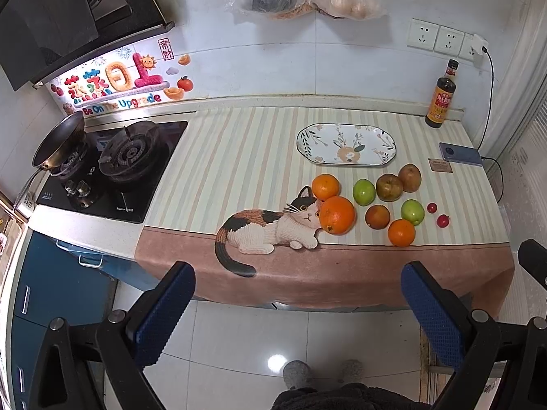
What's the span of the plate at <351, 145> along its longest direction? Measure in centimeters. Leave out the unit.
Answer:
27.8
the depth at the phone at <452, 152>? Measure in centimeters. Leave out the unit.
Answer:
66.5
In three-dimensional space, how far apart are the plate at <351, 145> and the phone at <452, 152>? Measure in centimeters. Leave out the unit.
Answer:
33.4
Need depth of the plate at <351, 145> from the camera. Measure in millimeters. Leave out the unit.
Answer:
687
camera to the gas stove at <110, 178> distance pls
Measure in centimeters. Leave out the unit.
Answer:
65.6
